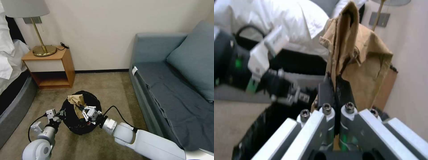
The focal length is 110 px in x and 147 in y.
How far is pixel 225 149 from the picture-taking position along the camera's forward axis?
0.468 metres

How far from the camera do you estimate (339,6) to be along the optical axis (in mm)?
1037

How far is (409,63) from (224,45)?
41.43 inches

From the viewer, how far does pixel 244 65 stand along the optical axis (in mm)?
164

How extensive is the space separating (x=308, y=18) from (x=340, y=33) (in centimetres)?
67.8

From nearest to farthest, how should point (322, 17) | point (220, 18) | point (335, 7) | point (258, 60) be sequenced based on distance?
point (258, 60)
point (220, 18)
point (322, 17)
point (335, 7)

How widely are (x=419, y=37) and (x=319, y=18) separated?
0.732 metres

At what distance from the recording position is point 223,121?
0.557 m

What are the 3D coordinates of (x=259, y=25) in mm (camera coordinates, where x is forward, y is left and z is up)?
(607, 345, 232)

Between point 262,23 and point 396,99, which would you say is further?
point 396,99

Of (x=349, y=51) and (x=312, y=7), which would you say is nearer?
(x=349, y=51)

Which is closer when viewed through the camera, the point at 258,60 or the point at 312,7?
the point at 258,60

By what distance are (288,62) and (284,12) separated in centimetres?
25.5

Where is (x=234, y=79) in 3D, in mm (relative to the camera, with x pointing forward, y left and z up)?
(165, 131, 1)

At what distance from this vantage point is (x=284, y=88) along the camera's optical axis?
0.194 m

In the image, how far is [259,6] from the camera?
1.928ft

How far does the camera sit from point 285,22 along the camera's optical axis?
68.1cm

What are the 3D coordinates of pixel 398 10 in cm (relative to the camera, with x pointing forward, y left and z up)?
(91.3, -65.2, 43.9)

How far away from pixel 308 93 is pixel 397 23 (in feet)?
3.343

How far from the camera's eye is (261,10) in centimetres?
59.5

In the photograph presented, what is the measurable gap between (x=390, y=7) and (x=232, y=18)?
3.832ft

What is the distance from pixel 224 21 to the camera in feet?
1.687

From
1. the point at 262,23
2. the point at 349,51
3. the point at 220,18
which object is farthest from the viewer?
the point at 262,23
